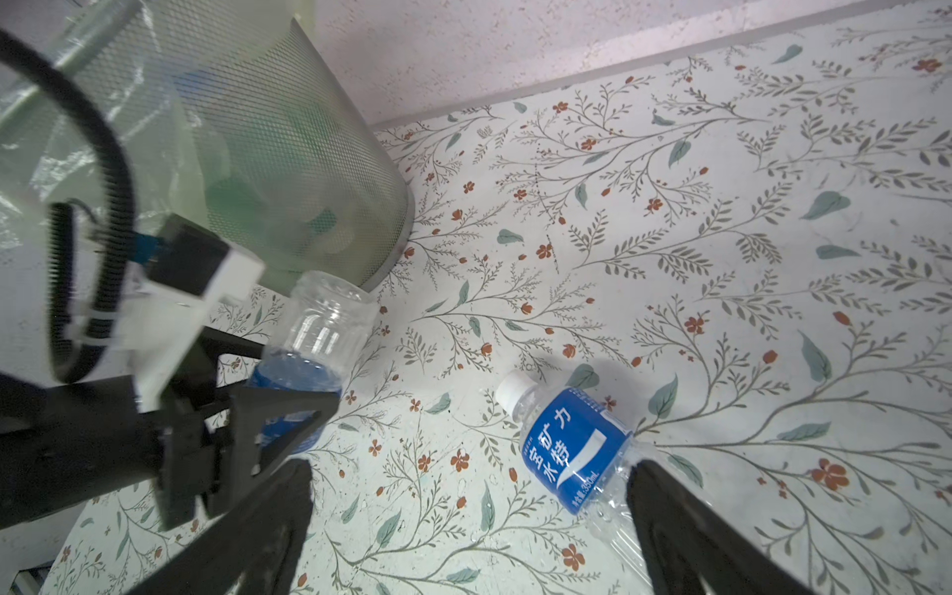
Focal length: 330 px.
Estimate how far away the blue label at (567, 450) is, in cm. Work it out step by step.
Physical size ≈ 5.9 cm
Opposite edges: (544, 484), (600, 405)
Size in the image = sqrt((600 - 544)^2 + (484 - 405)^2) = 97 px
Depth = focal length * physical size / size in the image = 330 * 5.9 / 97 = 20.1 cm
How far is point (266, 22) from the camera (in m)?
0.254
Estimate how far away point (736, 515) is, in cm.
20.9
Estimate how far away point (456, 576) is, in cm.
25.7
